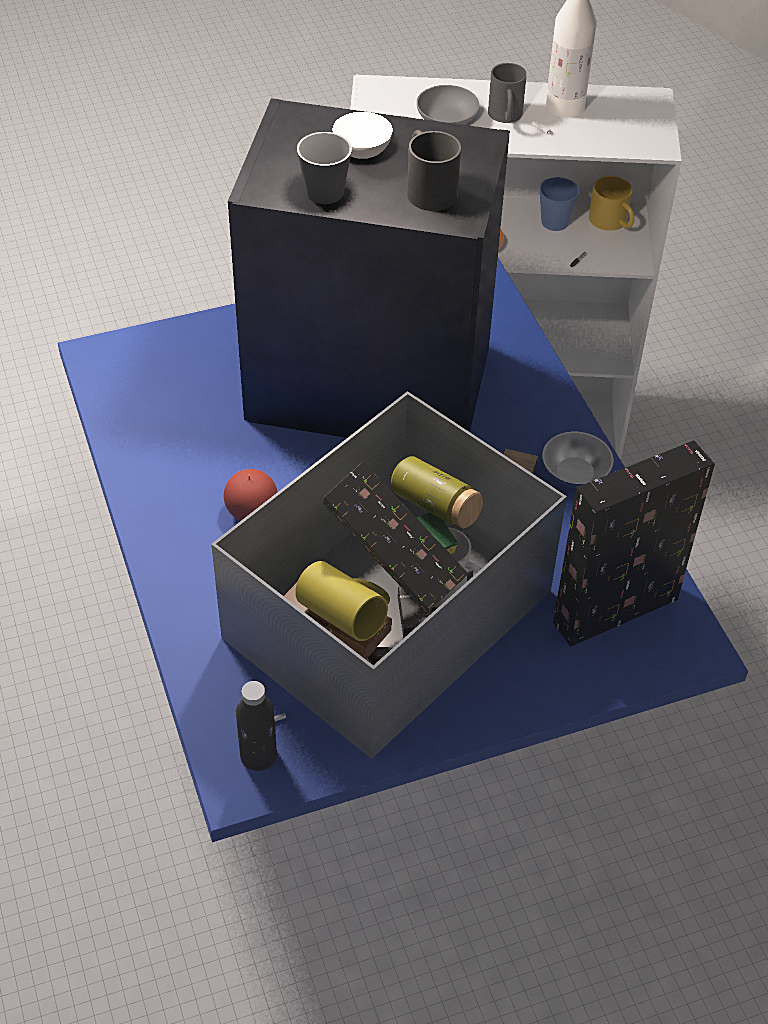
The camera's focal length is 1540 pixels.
Work out how far the bowl at 577,458 is from the camera's viewpoint.
2.50m.
In this picture, how far from the camera is the spot at 504,558?
2.11m.
Which of the two, the spot at 580,89 or the jar at 436,492, is further from the camera?
The spot at 580,89.
